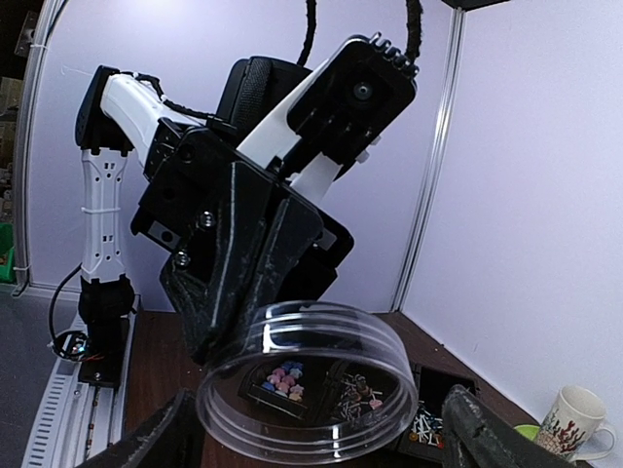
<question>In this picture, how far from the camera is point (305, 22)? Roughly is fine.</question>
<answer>Approximately 26 in.</answer>
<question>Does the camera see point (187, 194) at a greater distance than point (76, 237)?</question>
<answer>no</answer>
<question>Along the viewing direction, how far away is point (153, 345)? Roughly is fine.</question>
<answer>21 in from the camera.</answer>
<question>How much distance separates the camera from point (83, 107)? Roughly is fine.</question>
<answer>It's roughly 14 in from the lens.</answer>
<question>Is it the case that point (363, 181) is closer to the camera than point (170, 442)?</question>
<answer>no</answer>
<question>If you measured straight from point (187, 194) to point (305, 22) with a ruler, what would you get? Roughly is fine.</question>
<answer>roughly 27 in</answer>
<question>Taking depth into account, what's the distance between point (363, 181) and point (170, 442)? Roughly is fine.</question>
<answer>Just about 32 in.</answer>
